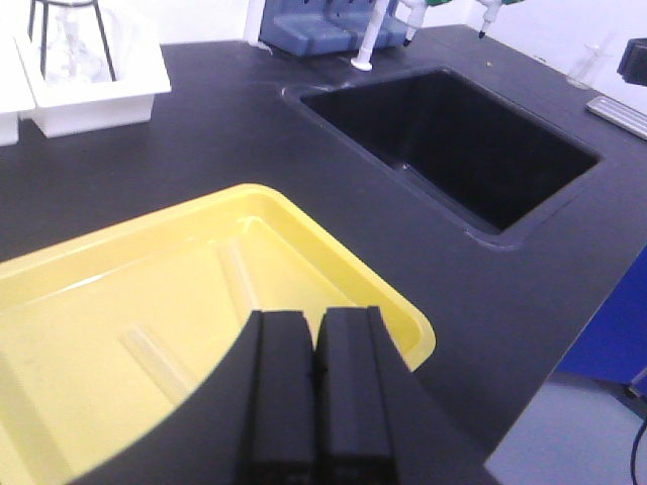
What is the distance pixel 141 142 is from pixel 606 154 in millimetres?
887

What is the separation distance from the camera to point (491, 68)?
1244 mm

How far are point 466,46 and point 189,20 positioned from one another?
0.79 meters

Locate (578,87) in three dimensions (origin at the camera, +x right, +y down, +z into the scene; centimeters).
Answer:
(69.6, -35.2, 131.8)

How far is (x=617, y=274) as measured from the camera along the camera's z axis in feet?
2.22

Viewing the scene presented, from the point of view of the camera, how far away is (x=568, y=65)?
4.522 ft

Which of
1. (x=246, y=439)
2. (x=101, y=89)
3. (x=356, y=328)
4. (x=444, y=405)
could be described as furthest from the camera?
(x=101, y=89)

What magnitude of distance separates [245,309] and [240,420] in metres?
0.39

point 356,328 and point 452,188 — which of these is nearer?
point 356,328

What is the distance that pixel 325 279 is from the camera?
1.701ft

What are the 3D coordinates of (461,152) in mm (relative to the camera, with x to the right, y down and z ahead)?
(348, -163, 1173)

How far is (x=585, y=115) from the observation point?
3.794 ft

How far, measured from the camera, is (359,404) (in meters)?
0.09

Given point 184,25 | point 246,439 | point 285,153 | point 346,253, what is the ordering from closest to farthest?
point 246,439
point 346,253
point 285,153
point 184,25

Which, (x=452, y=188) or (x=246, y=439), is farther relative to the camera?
(x=452, y=188)

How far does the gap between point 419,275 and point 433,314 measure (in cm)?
5.6

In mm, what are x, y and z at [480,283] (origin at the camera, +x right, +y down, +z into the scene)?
(195, 72, 584)

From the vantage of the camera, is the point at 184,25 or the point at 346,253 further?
the point at 184,25

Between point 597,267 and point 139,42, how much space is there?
66.6cm

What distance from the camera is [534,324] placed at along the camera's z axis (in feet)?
1.82

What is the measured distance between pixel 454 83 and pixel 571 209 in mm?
471

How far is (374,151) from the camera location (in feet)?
3.73

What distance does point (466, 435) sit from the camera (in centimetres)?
42.4
